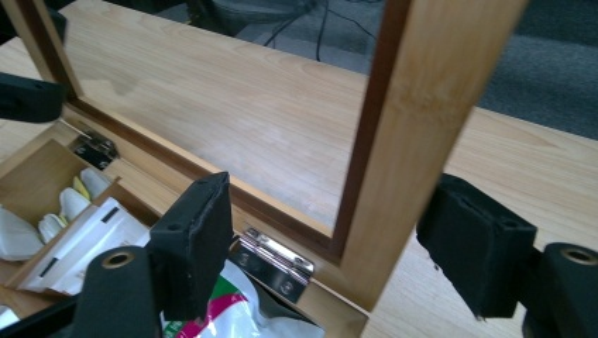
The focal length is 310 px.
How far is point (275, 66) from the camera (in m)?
0.33
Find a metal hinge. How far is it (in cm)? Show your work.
Location: (271, 264)
Edge pixels: (240, 245), (306, 285)
Size in pixels = sqrt((306 - 240)**2 + (285 - 245)**2) = 77 px
Real size ~ 3.5 cm
Depth = focal length * real size / size in pixels = 310 * 3.5 / 77 = 14.1 cm
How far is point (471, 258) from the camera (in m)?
0.07
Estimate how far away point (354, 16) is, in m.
1.51
